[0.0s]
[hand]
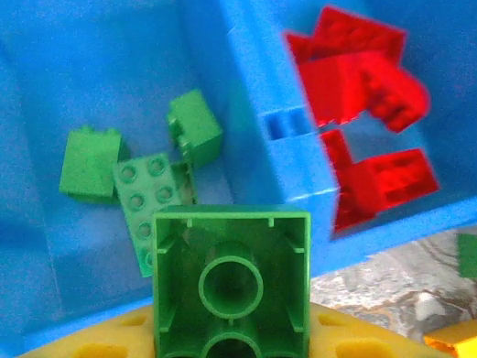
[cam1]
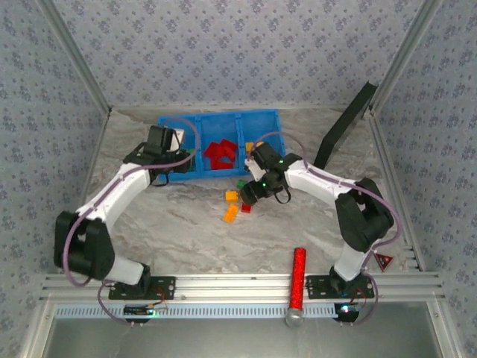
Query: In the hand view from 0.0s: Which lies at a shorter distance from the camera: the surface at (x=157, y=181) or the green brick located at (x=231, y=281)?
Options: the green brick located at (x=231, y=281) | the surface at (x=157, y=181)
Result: the green brick located at (x=231, y=281)
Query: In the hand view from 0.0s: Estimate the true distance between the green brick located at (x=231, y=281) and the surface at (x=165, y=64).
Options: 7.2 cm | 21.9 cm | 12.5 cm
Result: 21.9 cm
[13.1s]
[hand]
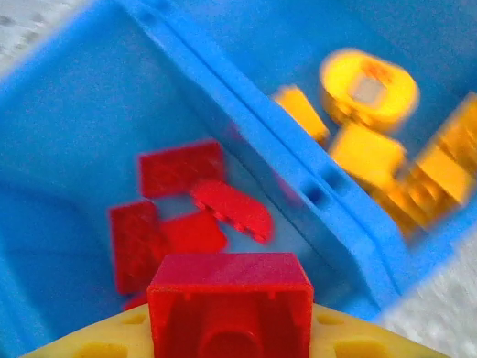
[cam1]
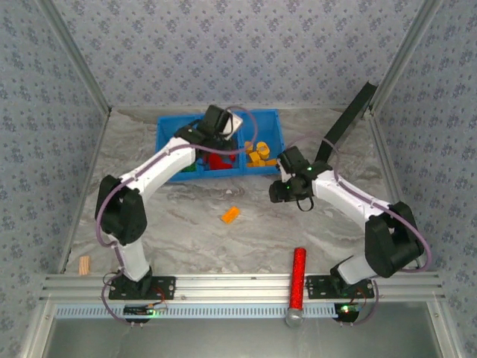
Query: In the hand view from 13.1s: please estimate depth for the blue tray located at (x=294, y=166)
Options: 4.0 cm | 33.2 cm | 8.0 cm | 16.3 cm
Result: 16.3 cm
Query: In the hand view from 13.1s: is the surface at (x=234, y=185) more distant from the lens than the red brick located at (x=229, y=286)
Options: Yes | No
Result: Yes
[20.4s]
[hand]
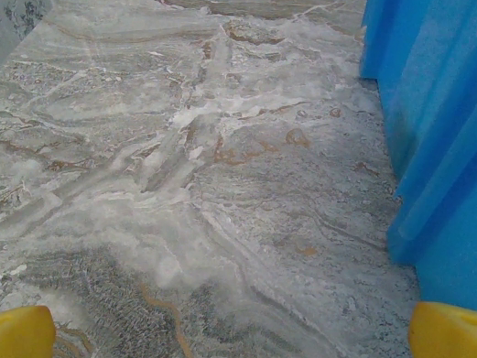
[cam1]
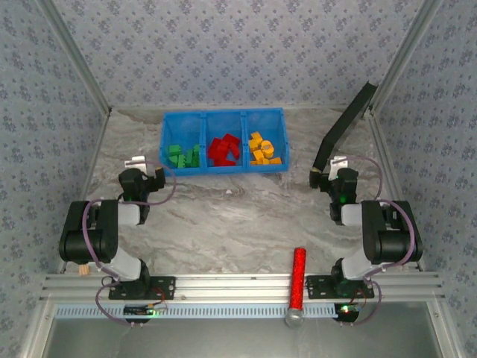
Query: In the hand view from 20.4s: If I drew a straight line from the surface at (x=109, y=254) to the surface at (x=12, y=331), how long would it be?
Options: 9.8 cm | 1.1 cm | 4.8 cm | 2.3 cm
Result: 9.8 cm
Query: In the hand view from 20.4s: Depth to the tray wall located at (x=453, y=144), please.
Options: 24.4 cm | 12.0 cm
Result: 12.0 cm
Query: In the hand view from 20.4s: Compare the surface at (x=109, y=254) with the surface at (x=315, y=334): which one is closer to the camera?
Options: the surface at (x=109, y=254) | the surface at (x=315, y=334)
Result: the surface at (x=315, y=334)
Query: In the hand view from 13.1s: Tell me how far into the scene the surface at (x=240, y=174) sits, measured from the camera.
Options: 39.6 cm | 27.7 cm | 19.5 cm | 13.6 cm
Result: 27.7 cm
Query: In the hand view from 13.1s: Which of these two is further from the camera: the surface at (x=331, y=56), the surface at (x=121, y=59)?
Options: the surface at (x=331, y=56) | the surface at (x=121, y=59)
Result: the surface at (x=331, y=56)
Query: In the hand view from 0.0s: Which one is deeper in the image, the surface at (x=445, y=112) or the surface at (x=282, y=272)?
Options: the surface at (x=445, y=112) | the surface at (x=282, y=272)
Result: the surface at (x=445, y=112)
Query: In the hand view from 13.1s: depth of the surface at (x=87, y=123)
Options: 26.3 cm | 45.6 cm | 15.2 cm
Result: 26.3 cm
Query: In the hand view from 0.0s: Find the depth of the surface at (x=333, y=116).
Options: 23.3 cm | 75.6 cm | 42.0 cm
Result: 23.3 cm
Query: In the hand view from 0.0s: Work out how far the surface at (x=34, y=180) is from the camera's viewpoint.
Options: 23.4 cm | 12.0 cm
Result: 23.4 cm
